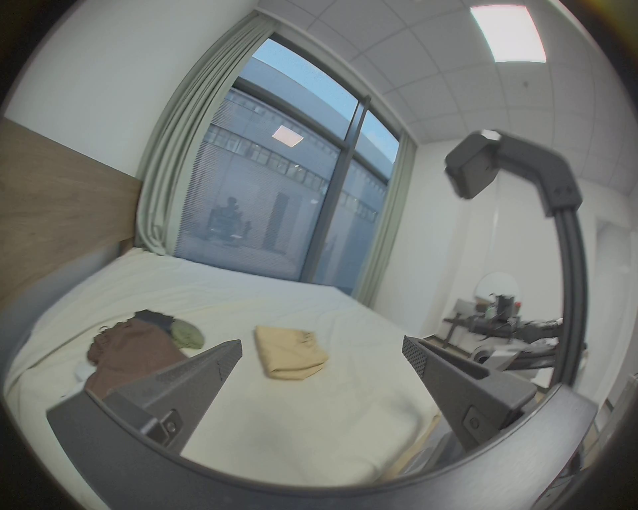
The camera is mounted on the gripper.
I'm checking: pixel x=437, y=131 further than 80 centimetres from the camera? Write 1 for yes and 0 for no.
1

how far is it pixel x=443, y=133 to pixel x=445, y=333
Tell me briefly.
About 286 centimetres, straight-line.

Does pixel x=473, y=263 appear closer to the camera than pixel x=271, y=301 in this picture? Write 1 for yes and 0 for no.
0

Figure out whether pixel x=239, y=279 or pixel x=443, y=133 is nearer the camera. Tell me briefly.
Pixel x=239, y=279 sits closer.

Estimate depth: pixel x=382, y=242. Tell me briefly.
It's about 217 centimetres away.

I want to know how far pixel x=445, y=333 is from the camera. Tell me briefly.
202 centimetres.

